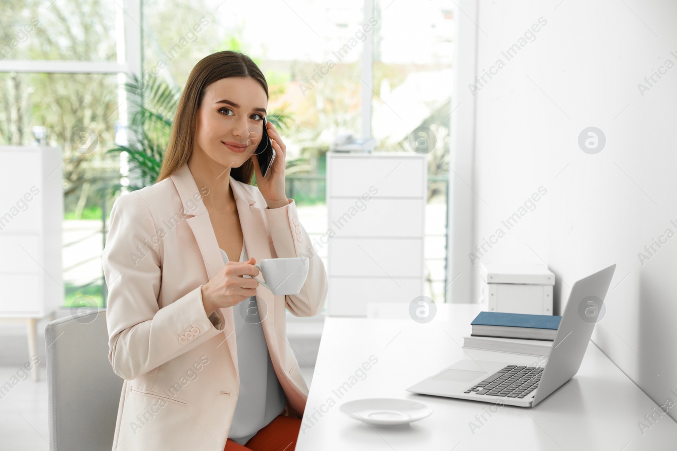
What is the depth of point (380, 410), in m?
1.224
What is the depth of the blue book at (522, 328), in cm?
178.2
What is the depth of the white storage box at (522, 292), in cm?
210.0
